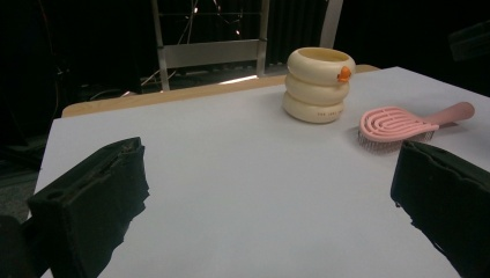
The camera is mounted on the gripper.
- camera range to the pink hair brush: 34 cm
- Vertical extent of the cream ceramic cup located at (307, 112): 3 cm
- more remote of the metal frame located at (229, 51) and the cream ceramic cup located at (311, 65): the metal frame
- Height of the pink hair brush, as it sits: 3 cm
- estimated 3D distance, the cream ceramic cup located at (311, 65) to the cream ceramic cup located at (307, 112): 7 cm
